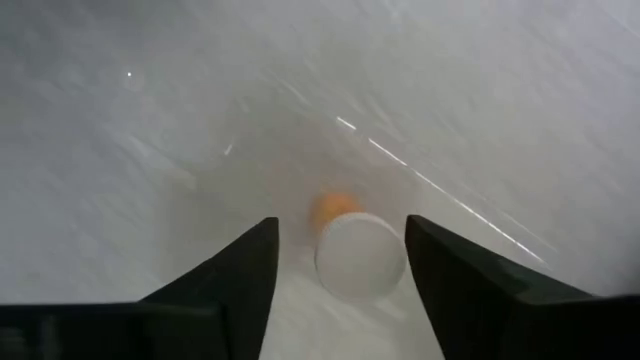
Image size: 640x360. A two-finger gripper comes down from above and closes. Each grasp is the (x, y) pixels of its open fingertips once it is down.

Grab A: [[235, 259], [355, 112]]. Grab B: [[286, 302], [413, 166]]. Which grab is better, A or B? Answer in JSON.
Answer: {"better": "B", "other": "slips"}

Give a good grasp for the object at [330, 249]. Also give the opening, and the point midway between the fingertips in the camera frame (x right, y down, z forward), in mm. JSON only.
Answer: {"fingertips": [[290, 260], [404, 206]], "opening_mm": 48, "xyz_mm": [11, 21, 125]}

